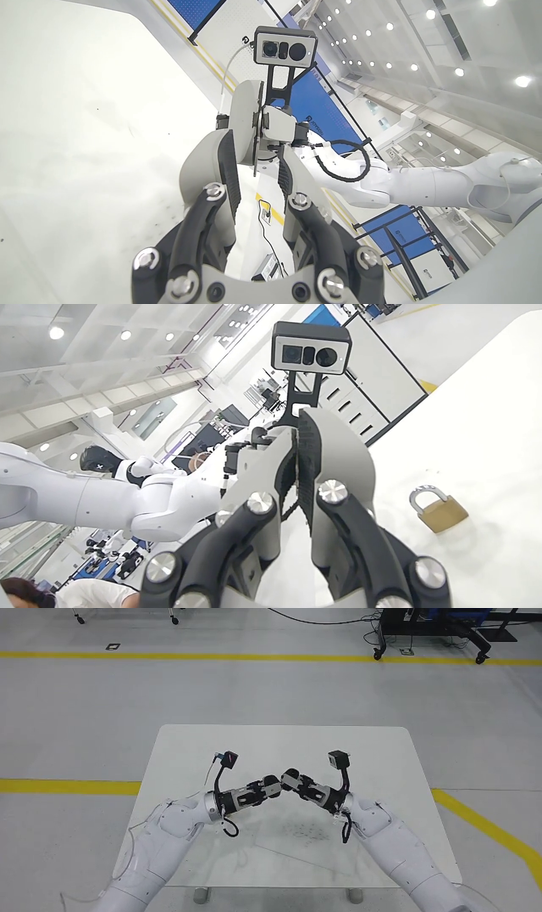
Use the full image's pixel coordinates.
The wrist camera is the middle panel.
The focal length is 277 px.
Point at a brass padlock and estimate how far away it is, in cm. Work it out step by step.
Pixel: (439, 508)
Edge pixels: (422, 521), (449, 494)
Span in the image = sqrt((449 - 422)**2 + (521 - 494)**2) = 38 px
Physical span ~ 4.4 cm
Depth = focal length * physical span / span in the image = 277 * 4.4 / 38 = 32.1 cm
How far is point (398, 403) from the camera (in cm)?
259.4
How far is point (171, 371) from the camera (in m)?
6.23
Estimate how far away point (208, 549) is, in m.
0.07
